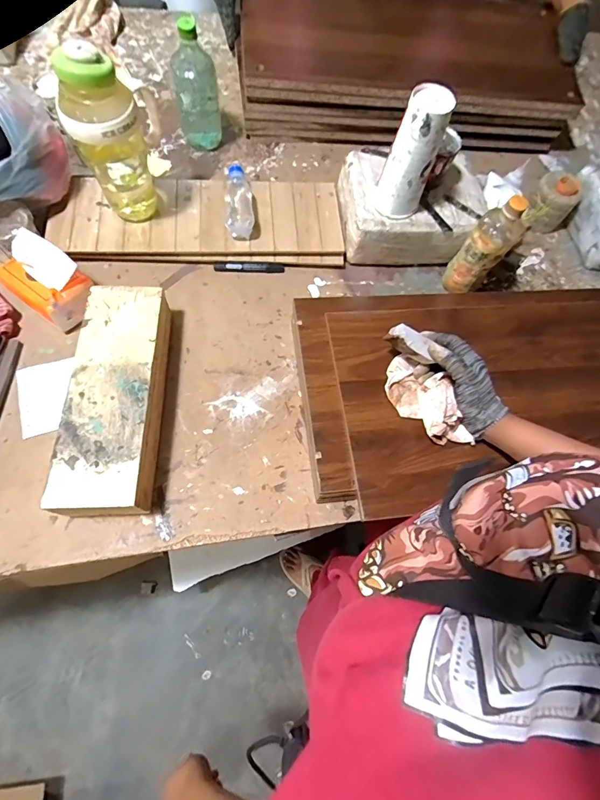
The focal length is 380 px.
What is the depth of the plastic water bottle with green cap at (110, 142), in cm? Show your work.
Endpoints: (56, 49), (155, 213)
Real size ≈ 30.2 cm
Apparent size = √((155 - 56)² + (213 - 49)²) = 192 px
Depth = focal length · real size / apparent size = 380 · 30.2 / 192 = 59.8 cm
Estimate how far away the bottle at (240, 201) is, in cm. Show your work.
Endpoints: (237, 163), (239, 241)
Real size ≈ 14.5 cm
Apparent size = √((239 - 237)² + (241 - 163)²) = 78 px
Depth = focal length · real size / apparent size = 380 · 14.5 / 78 = 70.6 cm
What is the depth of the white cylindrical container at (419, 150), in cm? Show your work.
Endpoints: (439, 83), (390, 218)
Real size ≈ 23.1 cm
Apparent size = √((439 - 390)² + (218 - 83)²) = 144 px
Depth = focal length · real size / apparent size = 380 · 23.1 / 144 = 61.0 cm
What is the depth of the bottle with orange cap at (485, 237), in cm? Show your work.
Endpoints: (528, 200), (445, 289)
Real size ≈ 21.2 cm
Apparent size = √((528 - 445)² + (289 - 200)²) = 122 px
Depth = focal length · real size / apparent size = 380 · 21.2 / 122 = 66.0 cm
